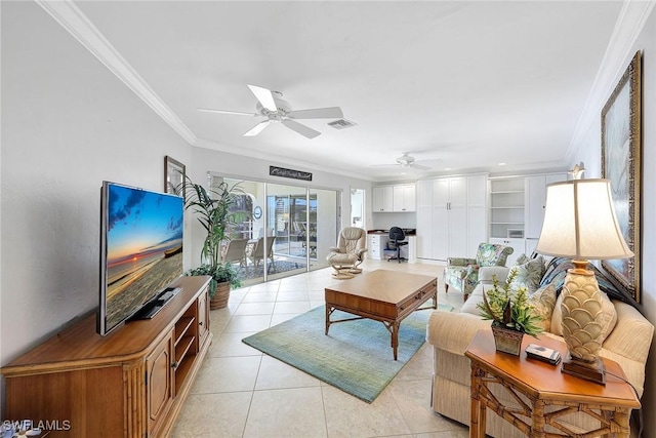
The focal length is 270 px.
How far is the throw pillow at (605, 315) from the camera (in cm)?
127.7
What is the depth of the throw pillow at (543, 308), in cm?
163.2
